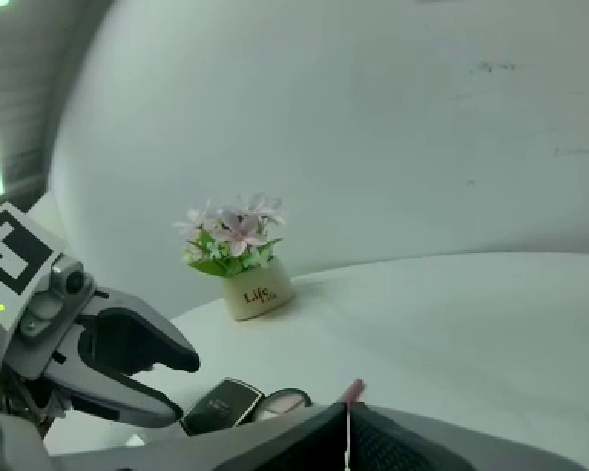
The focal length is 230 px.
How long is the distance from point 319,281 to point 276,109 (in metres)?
0.37

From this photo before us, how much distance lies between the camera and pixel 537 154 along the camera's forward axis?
0.823 ft

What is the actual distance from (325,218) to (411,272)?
21.4 cm

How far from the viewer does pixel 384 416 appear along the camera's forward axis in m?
0.07

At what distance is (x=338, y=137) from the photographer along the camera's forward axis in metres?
0.44

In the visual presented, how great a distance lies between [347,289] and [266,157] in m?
0.34

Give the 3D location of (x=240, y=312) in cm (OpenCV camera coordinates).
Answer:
(-9.4, 12.4, 37.9)

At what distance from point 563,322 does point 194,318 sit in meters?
0.61

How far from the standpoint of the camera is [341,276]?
0.43m

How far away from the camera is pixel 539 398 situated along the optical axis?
7.3 cm

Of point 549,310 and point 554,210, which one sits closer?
point 549,310

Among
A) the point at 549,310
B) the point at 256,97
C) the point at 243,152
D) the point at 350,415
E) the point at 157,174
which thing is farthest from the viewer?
the point at 157,174

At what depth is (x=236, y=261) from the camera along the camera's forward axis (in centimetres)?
35.4

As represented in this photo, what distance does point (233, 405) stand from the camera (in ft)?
0.53

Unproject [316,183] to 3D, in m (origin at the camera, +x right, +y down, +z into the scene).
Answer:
(0.043, -0.107, 0.483)

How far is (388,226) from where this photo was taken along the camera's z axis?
16.62 inches

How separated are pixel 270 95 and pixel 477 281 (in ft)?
1.71

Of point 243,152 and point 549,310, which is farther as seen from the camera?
point 243,152

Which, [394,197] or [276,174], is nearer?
[394,197]

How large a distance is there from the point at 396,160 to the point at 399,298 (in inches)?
9.81

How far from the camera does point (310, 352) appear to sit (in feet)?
0.76

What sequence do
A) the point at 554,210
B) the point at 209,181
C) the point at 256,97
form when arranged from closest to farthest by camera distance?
the point at 554,210 → the point at 256,97 → the point at 209,181

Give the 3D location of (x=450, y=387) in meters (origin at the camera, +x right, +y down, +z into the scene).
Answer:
(0.111, 0.109, 0.120)
